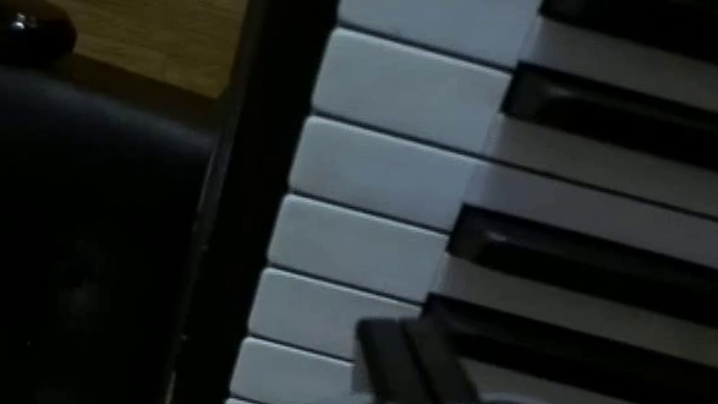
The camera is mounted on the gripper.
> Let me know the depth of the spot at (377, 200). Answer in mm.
254 millimetres
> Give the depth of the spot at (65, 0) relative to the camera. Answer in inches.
38.9 inches
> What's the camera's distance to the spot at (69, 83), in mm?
544 millimetres
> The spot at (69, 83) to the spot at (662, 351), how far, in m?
0.398 metres
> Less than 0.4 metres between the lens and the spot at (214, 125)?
No
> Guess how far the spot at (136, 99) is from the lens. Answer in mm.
554 millimetres
